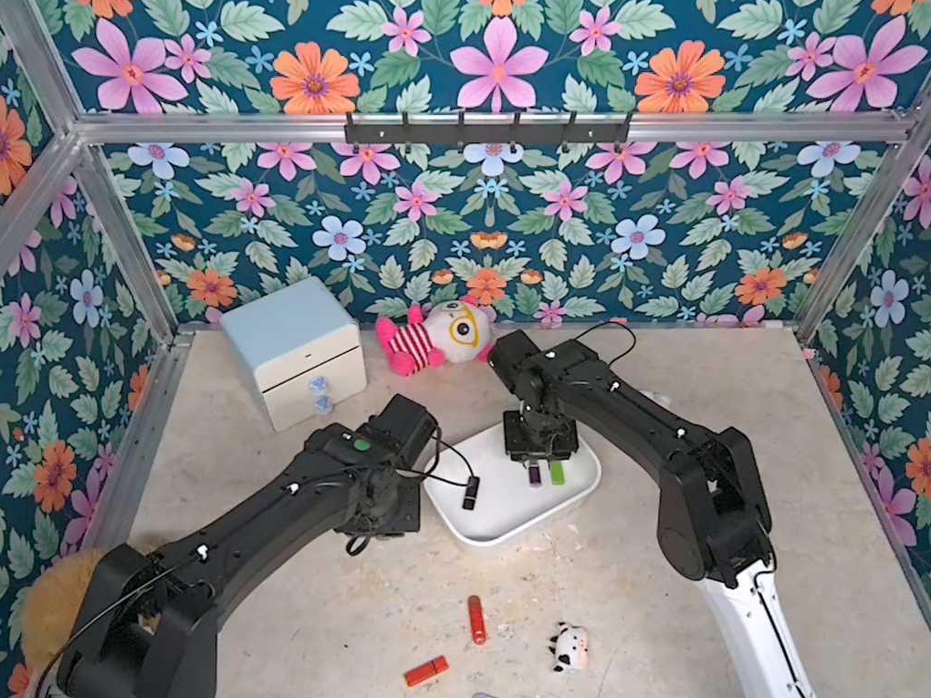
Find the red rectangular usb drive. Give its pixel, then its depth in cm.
(436, 666), 84.8 cm
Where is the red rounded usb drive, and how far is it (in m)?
(475, 603), 0.901 m
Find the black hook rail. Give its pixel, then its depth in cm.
(512, 131), 94.2 cm
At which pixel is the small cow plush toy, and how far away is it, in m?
(569, 644), 0.846 m
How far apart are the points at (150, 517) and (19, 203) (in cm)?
46.1
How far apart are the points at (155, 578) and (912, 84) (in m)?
1.104
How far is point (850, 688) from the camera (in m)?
0.837
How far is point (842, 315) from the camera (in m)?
1.170
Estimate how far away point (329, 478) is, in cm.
58.4
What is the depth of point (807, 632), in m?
0.878
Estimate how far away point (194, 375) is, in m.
1.169
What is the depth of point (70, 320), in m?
0.998
